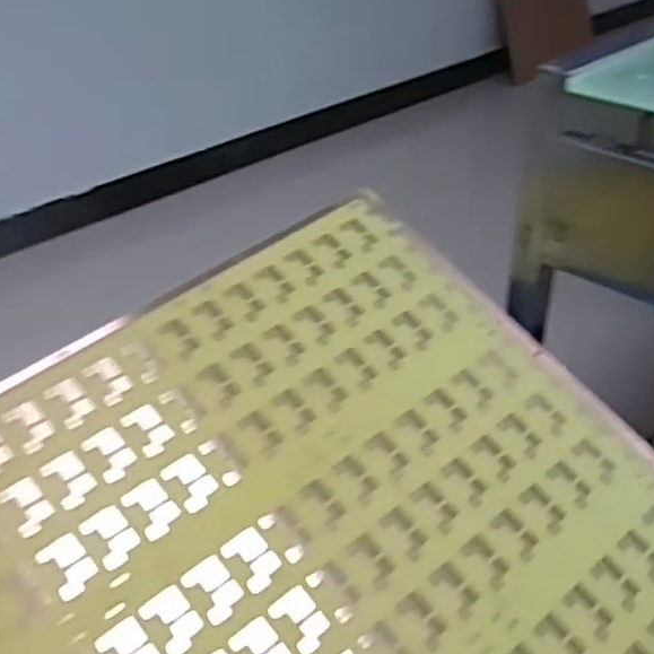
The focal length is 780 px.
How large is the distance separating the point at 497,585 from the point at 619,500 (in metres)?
0.074

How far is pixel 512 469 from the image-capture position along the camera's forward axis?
350mm

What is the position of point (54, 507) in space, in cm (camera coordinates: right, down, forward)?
(-11.1, 7.5, 31.9)

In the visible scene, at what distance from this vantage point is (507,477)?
0.348m

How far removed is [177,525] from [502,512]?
140 mm

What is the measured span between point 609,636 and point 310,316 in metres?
0.196

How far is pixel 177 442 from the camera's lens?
13.39 inches

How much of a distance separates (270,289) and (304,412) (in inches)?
2.79

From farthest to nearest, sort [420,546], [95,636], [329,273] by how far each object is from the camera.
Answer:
[329,273] → [420,546] → [95,636]

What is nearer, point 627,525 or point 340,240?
point 627,525

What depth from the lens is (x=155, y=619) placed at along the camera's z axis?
299mm

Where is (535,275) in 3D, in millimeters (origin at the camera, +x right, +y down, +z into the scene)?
(179, -42, 661)

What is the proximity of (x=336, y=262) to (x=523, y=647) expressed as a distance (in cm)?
20.5

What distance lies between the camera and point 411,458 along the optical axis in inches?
13.65

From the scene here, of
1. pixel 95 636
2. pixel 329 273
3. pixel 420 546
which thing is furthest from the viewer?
pixel 329 273

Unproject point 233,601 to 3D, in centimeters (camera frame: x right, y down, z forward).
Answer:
(-3.7, 10.9, 30.4)

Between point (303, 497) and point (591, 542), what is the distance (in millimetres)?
127

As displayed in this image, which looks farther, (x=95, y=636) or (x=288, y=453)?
(x=288, y=453)

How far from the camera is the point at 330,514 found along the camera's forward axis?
1.078 ft

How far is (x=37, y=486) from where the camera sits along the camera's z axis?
0.322m

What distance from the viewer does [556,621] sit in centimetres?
31.1

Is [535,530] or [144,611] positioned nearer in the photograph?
[144,611]

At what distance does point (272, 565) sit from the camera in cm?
31.3
